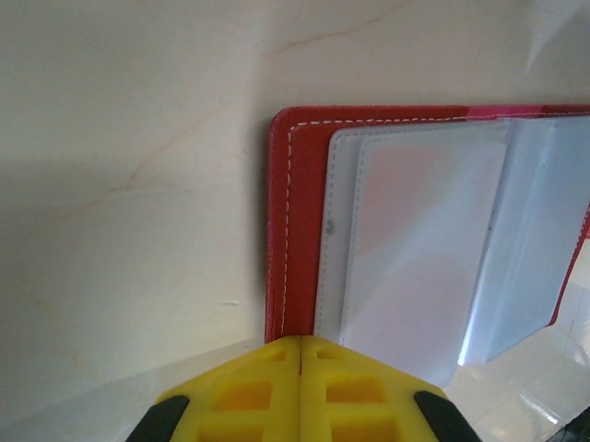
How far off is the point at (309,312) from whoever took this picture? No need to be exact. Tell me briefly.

The distance from the camera to the point at (309,312) is 0.09 metres.

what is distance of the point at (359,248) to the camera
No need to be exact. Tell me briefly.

From the lens, the point at (359,248) is about 0.09 metres away.

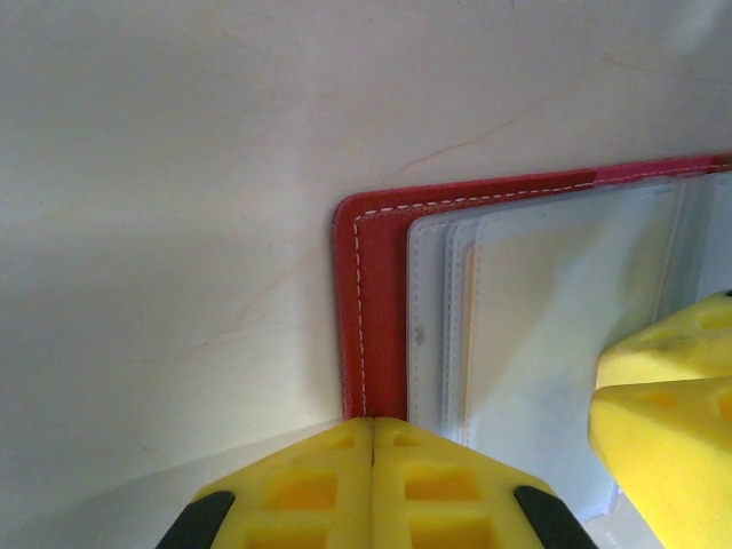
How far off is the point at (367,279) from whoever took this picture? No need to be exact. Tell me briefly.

The distance from the camera to the point at (367,279) is 0.08 metres.

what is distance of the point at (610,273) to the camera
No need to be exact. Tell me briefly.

From the lens, the point at (610,273) is about 0.10 metres away.

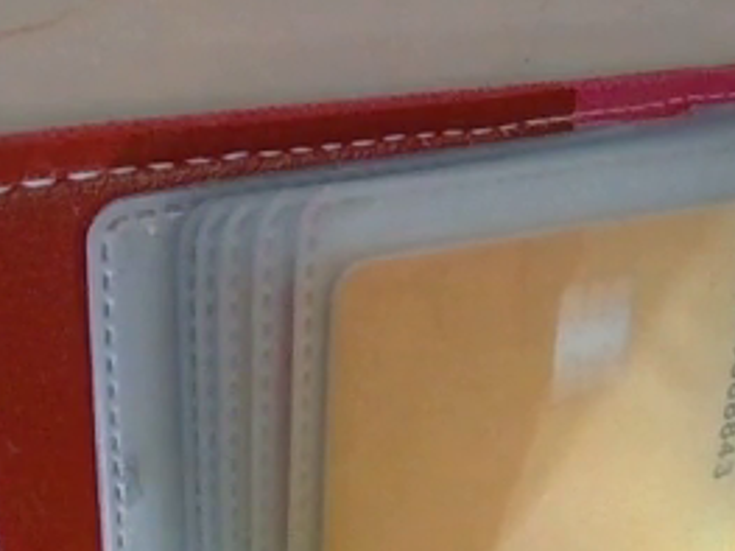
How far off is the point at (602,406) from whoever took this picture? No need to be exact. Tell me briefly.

The distance from the camera to the point at (602,406) is 0.10 metres.

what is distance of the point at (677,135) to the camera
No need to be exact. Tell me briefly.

From the lens, the point at (677,135) is about 0.10 metres away.

